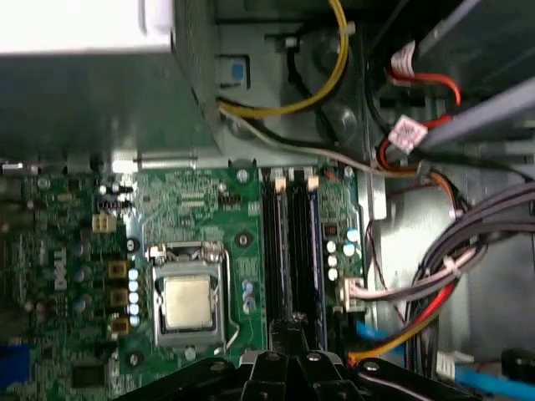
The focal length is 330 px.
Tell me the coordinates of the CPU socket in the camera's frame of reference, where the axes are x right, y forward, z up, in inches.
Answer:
(-2.0, 8.5, -2.1)
